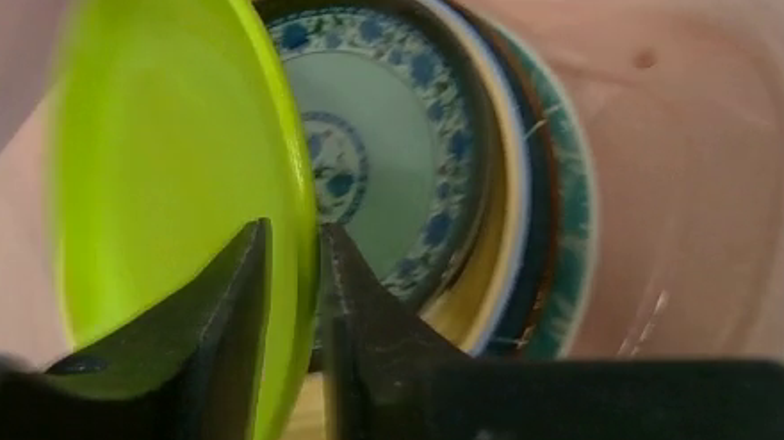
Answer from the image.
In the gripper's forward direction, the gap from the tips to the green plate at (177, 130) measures 6 cm.
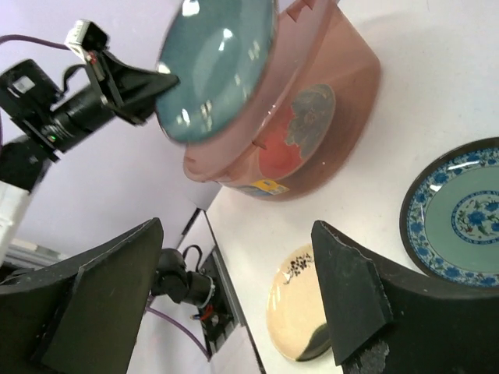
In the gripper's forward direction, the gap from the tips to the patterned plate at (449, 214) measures 10 cm.
